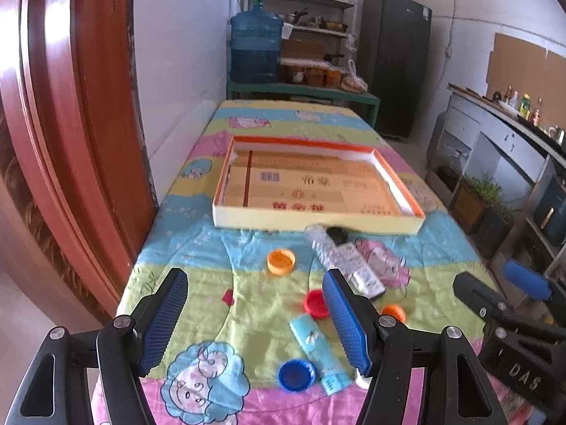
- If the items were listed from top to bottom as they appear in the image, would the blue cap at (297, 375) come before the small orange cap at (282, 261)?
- no
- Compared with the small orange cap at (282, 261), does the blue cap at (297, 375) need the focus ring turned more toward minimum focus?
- yes
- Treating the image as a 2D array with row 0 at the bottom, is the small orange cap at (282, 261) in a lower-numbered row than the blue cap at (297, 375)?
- no
